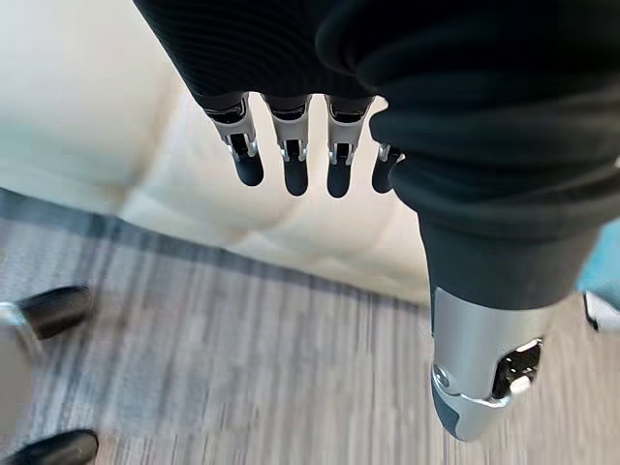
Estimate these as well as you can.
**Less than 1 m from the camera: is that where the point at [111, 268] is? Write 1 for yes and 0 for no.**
1

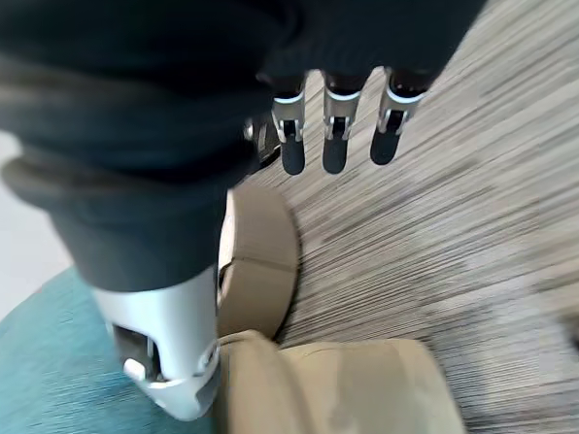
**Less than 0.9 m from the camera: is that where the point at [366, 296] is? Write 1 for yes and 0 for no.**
1

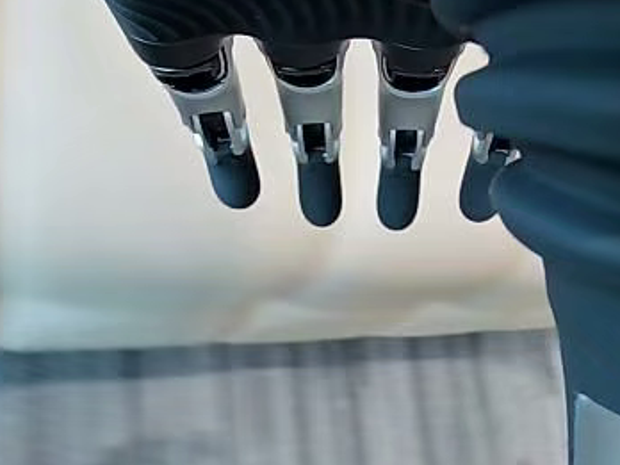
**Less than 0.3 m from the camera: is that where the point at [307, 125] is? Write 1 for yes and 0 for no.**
1

